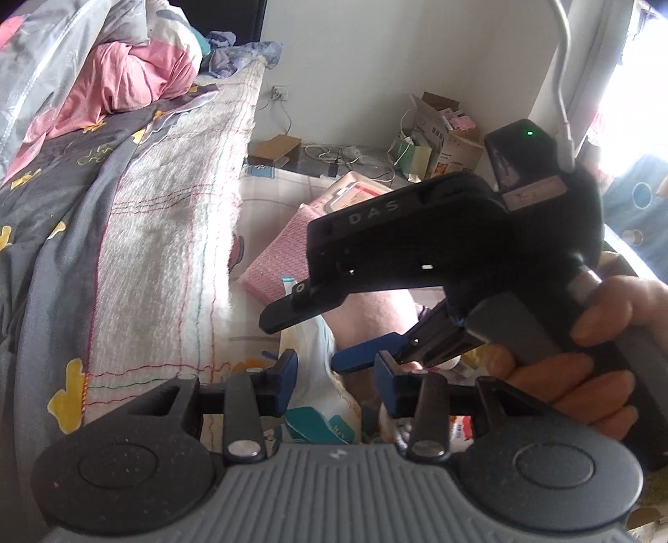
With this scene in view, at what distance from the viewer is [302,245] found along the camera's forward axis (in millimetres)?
307

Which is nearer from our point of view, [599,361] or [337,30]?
[599,361]

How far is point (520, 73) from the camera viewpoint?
1.16 m

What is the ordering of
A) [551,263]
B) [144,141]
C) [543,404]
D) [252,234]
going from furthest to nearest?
[144,141] → [252,234] → [551,263] → [543,404]

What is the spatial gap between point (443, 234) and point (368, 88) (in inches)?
71.96

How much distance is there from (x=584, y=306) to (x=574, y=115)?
1794 mm

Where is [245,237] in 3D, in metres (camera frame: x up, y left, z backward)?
(0.055, 0.111, -0.361)

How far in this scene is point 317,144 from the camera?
175.9cm

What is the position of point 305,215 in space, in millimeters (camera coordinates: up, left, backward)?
(74, 34, -331)

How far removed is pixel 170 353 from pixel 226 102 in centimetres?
68.3

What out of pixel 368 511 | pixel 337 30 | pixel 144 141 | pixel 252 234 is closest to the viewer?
pixel 368 511

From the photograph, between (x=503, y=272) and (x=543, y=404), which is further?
(x=503, y=272)

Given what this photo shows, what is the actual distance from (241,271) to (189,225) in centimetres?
7.6

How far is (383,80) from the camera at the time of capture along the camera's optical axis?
1.53 metres

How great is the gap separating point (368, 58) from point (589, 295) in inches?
72.13

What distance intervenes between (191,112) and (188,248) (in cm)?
50.6

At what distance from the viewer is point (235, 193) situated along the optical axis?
1.237 ft

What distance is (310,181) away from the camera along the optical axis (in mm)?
493

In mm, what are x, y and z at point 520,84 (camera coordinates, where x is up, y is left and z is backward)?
(1064, -981, -1191)

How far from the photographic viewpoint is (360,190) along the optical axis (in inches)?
16.15

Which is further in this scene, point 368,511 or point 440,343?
point 440,343

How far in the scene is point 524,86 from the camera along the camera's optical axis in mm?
1170

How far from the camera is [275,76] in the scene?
1.42 metres
